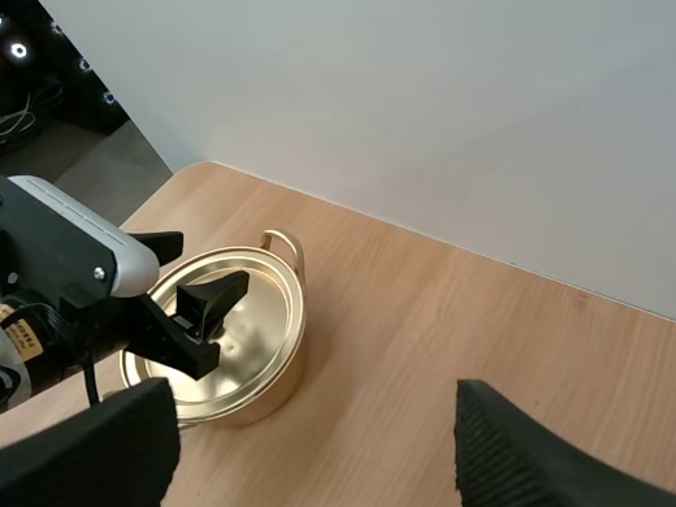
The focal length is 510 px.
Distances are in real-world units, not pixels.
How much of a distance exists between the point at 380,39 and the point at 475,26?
0.08 meters

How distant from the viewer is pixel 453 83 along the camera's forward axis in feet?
1.18

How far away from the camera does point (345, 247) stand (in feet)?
1.84

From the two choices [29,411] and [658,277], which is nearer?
[658,277]

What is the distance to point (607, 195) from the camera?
1.151 feet

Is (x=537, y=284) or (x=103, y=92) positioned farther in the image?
(x=103, y=92)

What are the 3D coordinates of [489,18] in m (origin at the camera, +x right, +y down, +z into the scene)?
(0.092, -0.143, 0.302)

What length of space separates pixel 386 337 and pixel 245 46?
11.78 inches

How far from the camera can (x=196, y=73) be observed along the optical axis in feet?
1.83

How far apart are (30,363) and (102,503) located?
0.812ft

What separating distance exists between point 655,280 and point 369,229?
0.29 m

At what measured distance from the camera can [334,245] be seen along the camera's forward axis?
56.7 cm

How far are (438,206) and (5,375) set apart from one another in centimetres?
36.2

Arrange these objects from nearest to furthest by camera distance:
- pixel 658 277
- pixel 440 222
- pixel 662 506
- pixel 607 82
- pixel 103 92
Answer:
pixel 662 506
pixel 607 82
pixel 658 277
pixel 440 222
pixel 103 92

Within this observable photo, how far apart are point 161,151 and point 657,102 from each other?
0.71 m

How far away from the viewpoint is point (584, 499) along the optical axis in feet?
0.20

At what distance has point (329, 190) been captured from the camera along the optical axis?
1.942ft

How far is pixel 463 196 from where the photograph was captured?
0.45m

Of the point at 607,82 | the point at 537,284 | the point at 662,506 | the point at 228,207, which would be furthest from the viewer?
the point at 228,207

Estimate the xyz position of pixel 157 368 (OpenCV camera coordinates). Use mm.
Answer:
(-153, 98, 438)

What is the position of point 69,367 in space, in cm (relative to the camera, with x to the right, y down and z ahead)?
(-15.9, 6.8, 30.8)

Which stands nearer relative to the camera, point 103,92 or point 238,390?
point 238,390

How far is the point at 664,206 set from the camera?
1.075ft
